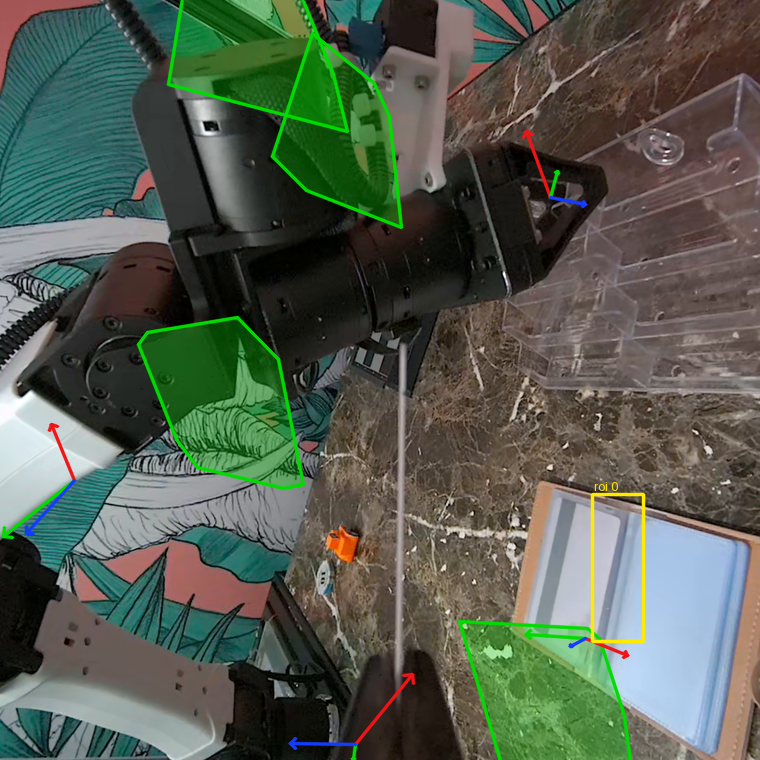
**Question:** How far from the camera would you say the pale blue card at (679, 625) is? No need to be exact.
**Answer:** 279 millimetres

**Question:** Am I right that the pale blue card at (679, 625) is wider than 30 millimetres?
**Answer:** yes

